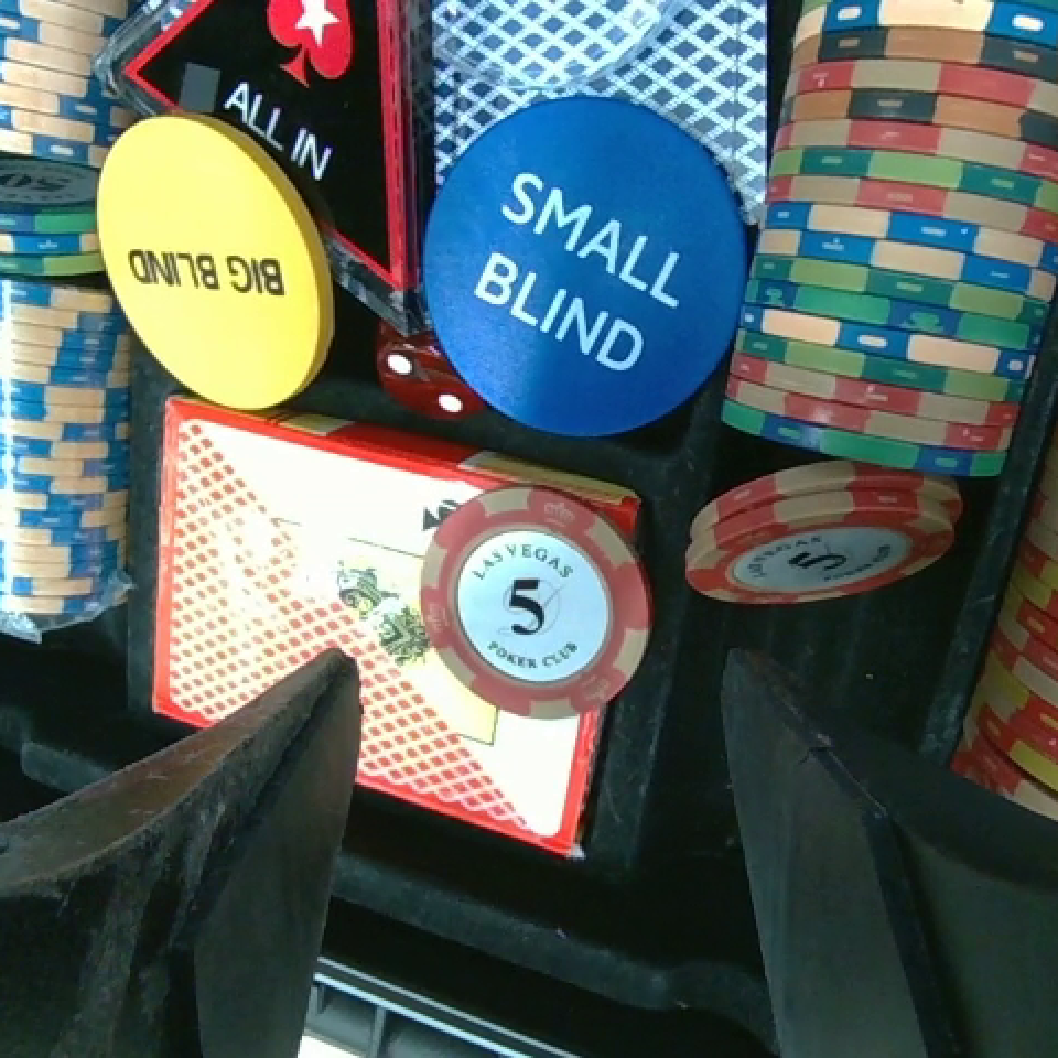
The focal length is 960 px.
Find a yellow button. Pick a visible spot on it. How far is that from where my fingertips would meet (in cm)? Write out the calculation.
Where the fingertips would meet: pixel (546, 667), depth ~ 14.9 cm
Yellow button: pixel (210, 241), depth ~ 15.1 cm
Ahead = object depth - fingertip depth = 15.1 - 14.9 = 0.2 cm
Right of the fingertips ~ -5.4 cm
Down from the fingertips ~ -6.7 cm
Straight-line distance = sqrt(ahead**2 + right**2 + down**2) = sqrt(0.2**2 + (-5.4)**2 + (-6.7)**2) = 8.6 cm
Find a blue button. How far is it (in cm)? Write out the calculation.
Location: (587, 232)
Opposite edges: (548, 431), (617, 103)
Apparent span = sqrt((617 - 548)**2 + (431 - 103)**2) = 335 px
True span ~ 4.8 cm
Depth = focal length * true span / apparent span = 960 * 4.8 / 335 = 13.8 cm
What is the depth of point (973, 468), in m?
0.122
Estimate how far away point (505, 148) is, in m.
0.137
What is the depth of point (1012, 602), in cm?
13.3
